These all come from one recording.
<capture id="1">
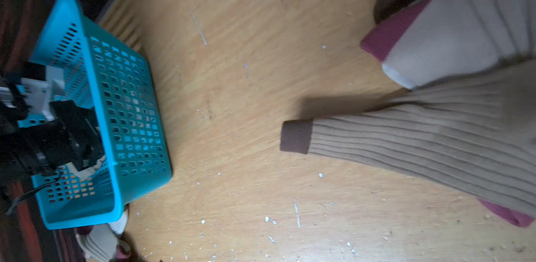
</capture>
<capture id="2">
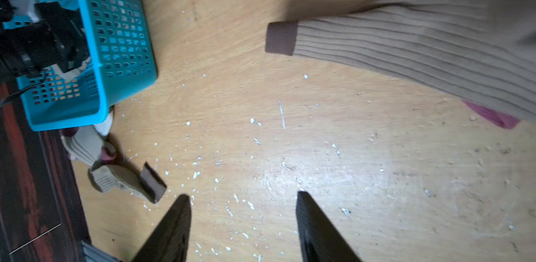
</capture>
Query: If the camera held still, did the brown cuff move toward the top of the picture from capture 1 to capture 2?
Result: yes
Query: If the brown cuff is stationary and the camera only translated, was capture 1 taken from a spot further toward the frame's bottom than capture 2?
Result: no
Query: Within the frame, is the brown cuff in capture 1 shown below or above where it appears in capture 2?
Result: below
